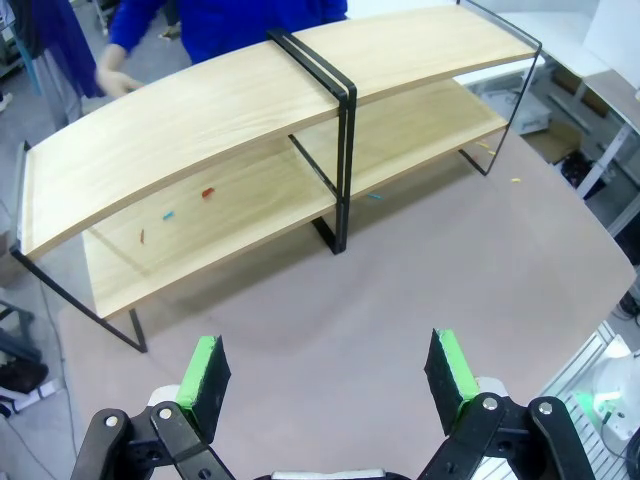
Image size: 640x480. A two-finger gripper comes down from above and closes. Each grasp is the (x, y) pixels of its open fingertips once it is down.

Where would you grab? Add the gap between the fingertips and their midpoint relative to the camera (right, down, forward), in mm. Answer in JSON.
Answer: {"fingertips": [[287, 75], [330, 55]], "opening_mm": 73, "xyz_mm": [-13, -232, 428]}

